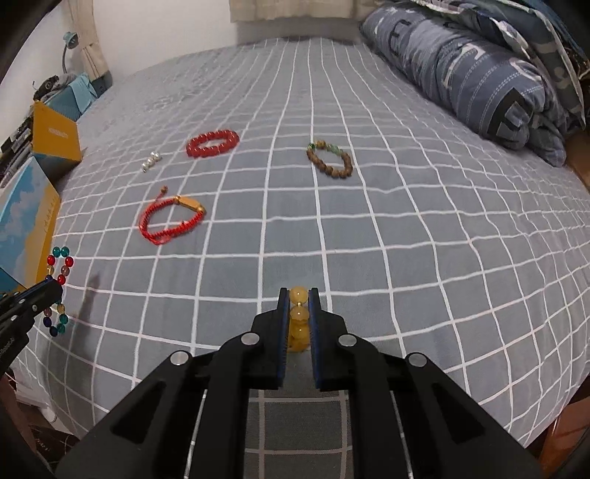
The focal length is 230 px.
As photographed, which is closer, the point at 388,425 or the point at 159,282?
the point at 388,425

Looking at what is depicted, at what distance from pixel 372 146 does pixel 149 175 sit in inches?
11.71

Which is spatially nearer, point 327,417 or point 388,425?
point 388,425

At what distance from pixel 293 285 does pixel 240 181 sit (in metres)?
0.129

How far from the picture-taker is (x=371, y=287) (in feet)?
0.524

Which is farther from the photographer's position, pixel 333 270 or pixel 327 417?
pixel 333 270

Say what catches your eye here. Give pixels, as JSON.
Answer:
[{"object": "yellow bead bracelet", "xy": [298, 321]}]

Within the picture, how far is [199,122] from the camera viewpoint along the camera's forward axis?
34.3 cm

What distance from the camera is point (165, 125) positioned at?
0.359 m

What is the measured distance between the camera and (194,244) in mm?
182

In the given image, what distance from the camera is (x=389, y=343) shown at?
13.4 cm

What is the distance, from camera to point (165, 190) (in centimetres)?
21.9

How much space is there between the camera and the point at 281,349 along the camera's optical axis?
7.0 cm

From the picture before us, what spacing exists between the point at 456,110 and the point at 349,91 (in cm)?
26.0

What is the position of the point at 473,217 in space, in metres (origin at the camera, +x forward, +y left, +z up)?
(0.191, -0.184, 0.024)

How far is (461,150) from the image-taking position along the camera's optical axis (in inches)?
10.23

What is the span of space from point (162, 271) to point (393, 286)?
188 millimetres

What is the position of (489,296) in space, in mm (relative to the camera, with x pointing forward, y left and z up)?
(143, -164, -50)
